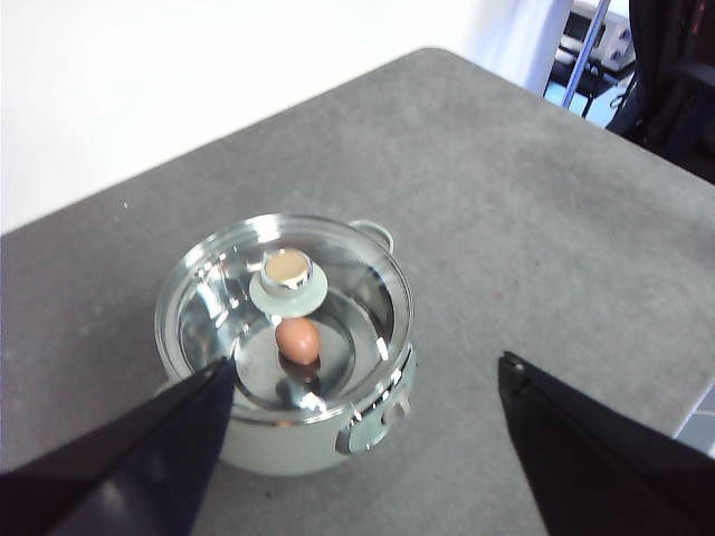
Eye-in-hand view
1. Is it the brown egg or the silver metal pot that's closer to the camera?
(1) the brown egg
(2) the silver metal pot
2
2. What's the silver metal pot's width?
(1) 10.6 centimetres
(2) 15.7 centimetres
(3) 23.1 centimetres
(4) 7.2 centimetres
3
